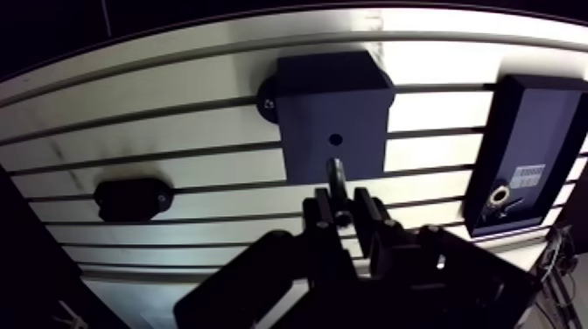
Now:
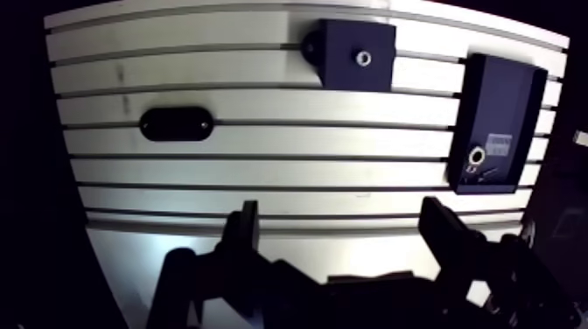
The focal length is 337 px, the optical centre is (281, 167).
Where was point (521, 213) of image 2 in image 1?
[546, 230]
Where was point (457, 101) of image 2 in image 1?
[479, 136]
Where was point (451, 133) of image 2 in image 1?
[470, 171]
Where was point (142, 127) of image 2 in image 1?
[98, 201]
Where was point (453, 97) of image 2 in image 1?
[474, 132]
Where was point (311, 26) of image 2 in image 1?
[268, 71]
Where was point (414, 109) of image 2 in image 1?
[421, 153]
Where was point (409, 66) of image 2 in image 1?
[415, 103]
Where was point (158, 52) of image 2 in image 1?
[88, 123]
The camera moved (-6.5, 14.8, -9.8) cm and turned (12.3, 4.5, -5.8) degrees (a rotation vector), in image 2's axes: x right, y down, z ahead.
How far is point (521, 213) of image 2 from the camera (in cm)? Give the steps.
Same point in image 1: (546, 230)
Lens distortion: too large to triangulate
Depth by eye ≈ 51.0 cm
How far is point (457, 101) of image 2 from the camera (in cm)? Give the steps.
Same point in image 1: (479, 136)
Lens distortion: too large to triangulate
Depth by eye ≈ 41.9 cm
